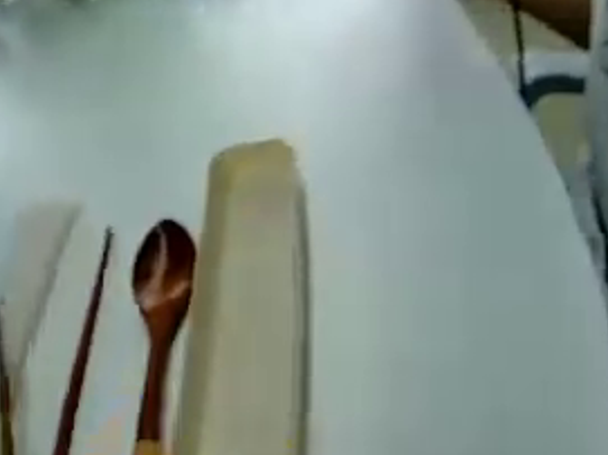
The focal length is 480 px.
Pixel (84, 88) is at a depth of 0.453 meters.
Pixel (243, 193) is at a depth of 0.292 meters.
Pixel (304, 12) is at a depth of 0.466 meters.
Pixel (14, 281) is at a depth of 0.277 meters.
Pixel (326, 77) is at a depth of 0.372 meters.
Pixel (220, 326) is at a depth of 0.233 meters.
